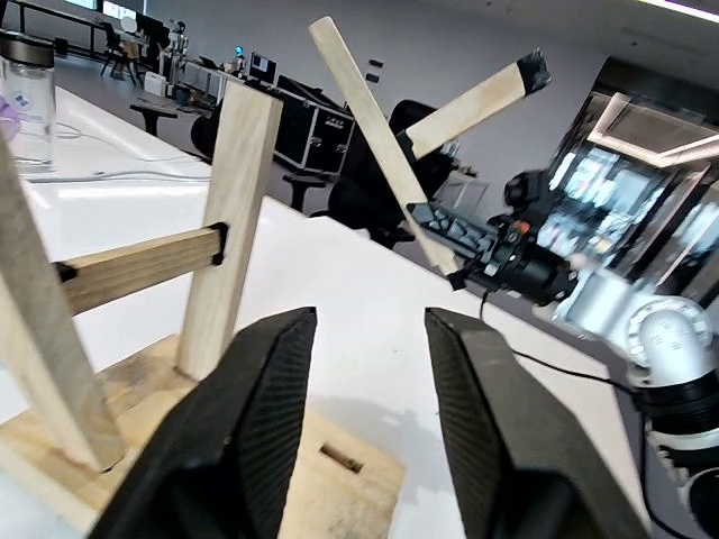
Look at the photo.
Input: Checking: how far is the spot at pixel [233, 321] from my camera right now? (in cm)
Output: roughly 25.8 cm
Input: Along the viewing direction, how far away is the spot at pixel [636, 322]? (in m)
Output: roughly 0.272 m
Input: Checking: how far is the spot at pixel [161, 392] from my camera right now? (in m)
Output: roughly 0.253 m
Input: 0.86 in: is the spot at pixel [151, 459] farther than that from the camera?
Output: yes
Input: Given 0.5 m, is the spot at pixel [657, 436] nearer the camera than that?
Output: yes
